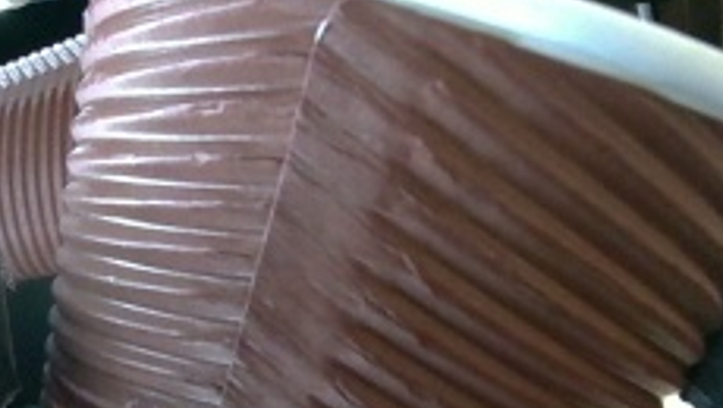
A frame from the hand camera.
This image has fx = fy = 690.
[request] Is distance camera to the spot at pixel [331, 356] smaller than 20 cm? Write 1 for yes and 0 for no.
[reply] 1
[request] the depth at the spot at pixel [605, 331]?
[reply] I'd say 6.9 cm.
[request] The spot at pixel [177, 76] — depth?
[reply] About 6.0 cm from the camera.
